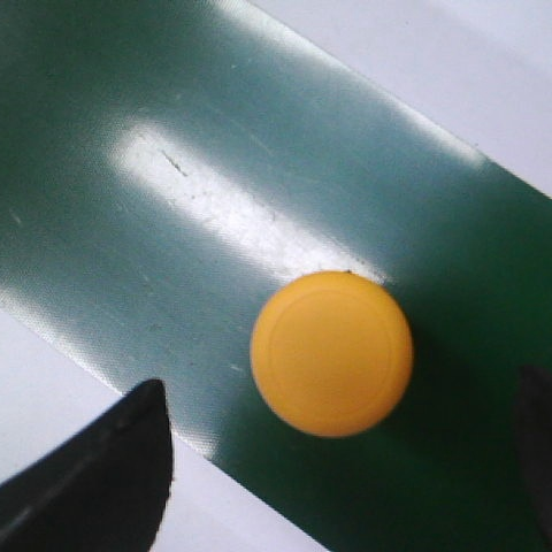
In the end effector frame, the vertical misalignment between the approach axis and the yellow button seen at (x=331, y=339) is 0.2 centimetres up.
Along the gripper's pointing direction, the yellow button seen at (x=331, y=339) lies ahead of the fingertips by 3.0 centimetres.
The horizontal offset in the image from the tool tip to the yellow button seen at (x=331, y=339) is 0.4 centimetres to the left.
